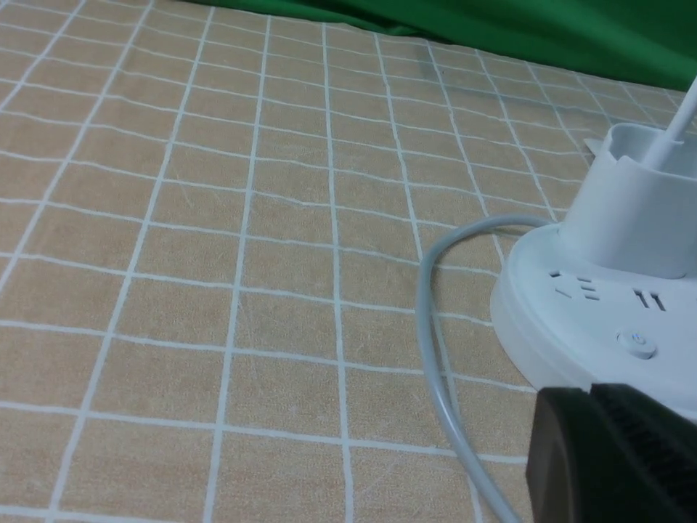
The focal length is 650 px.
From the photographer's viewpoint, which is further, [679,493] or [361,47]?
[361,47]

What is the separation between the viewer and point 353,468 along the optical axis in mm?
253

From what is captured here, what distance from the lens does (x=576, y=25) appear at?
0.625 meters

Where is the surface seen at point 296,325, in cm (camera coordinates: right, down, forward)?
(-2.4, 3.0, 30.7)

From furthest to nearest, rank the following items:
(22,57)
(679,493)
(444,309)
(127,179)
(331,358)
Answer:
(22,57) → (127,179) → (444,309) → (331,358) → (679,493)

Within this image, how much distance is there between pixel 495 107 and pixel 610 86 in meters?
0.162

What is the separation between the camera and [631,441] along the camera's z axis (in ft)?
0.321

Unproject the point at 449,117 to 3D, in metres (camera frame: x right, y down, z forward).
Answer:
(0.079, -0.113, 0.515)

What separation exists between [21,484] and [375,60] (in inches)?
17.88

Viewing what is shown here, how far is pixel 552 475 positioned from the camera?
106mm

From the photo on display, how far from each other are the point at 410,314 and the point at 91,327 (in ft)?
0.491

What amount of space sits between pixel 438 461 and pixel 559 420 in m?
0.168

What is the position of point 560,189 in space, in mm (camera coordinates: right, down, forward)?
(147, -49, 458)

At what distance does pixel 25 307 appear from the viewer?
286 mm

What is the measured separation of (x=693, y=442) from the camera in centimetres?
9.8

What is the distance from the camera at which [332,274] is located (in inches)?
13.37

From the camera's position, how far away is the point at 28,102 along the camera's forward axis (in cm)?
41.6

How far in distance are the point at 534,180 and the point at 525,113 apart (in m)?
0.110

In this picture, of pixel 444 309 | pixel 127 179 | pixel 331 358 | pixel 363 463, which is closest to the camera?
pixel 363 463

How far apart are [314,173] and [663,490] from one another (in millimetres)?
341

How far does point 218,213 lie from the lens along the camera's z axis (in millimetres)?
363

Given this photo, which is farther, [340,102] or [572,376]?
[340,102]

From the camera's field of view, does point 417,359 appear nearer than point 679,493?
No
